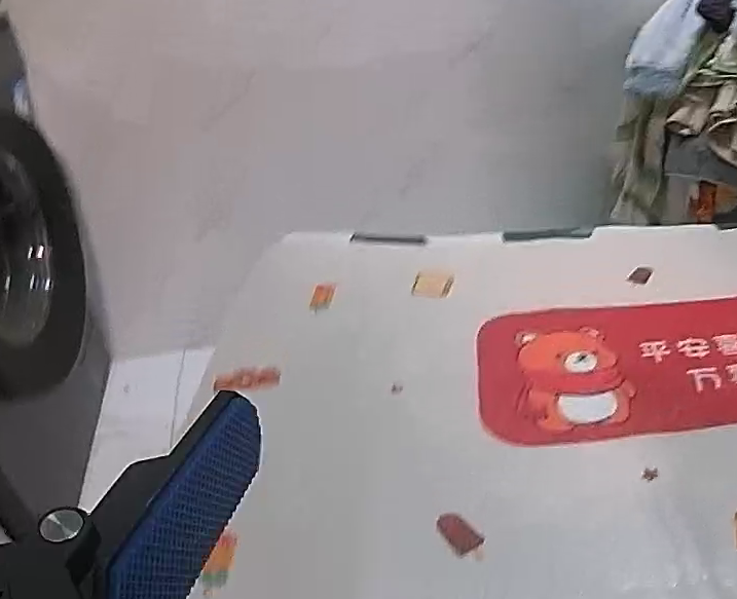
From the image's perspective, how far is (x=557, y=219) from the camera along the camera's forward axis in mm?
1441

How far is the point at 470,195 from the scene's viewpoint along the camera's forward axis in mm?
1393

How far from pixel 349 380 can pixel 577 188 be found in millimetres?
1039

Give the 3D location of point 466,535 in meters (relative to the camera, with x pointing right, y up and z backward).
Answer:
(0.058, -0.159, -0.400)

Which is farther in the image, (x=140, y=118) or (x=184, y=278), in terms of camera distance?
(x=184, y=278)

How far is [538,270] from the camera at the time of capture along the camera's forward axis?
2.189ft

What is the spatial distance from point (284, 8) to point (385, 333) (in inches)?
32.43

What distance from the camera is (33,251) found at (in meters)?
1.12

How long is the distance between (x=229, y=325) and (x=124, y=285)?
88.6 cm

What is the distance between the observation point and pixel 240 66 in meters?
1.20

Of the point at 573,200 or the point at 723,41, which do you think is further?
the point at 573,200

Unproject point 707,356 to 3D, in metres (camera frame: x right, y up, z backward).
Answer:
(0.295, -0.057, -0.503)

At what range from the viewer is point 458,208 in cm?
140.2

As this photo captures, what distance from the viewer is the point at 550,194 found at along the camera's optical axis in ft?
4.61

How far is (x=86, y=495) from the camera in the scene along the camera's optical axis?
113.9cm

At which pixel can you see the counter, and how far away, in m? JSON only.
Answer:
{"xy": [618, 597], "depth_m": 0.335}

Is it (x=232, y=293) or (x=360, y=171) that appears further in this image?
(x=232, y=293)

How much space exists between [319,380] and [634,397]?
0.27m
